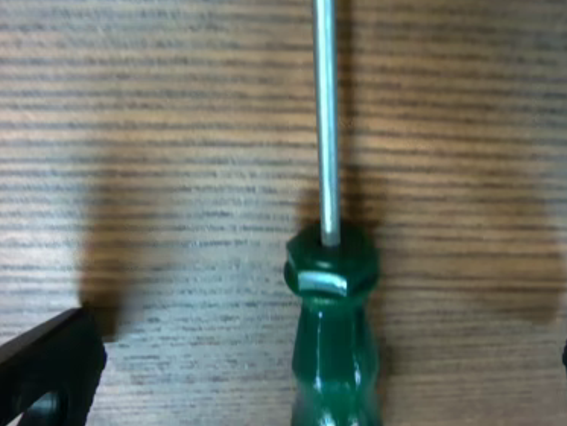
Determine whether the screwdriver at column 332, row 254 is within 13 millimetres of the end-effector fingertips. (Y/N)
N
